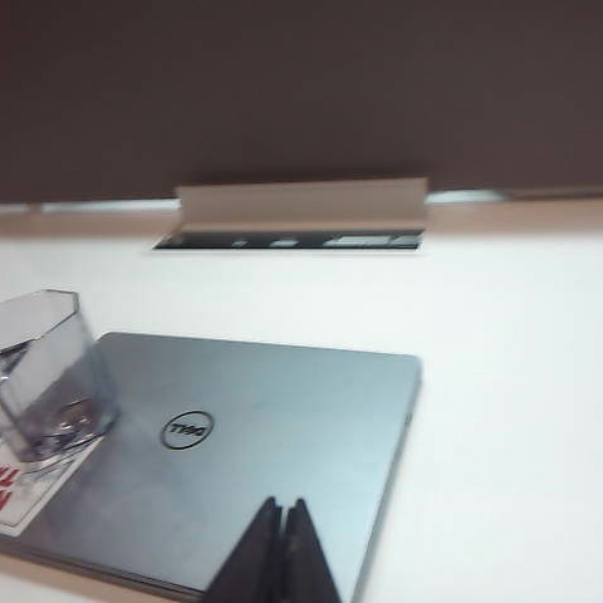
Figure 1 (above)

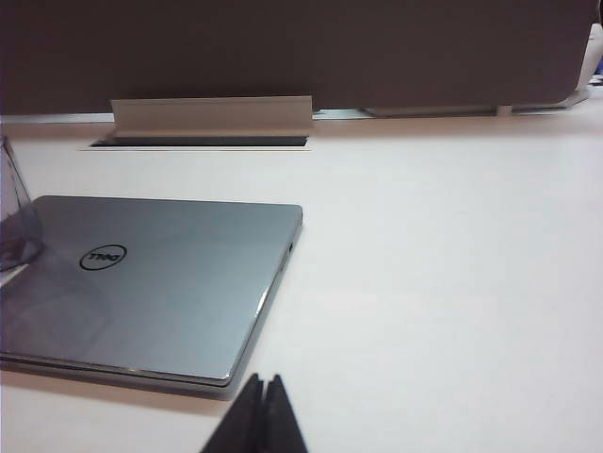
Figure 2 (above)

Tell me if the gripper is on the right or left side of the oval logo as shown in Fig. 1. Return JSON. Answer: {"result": "right"}
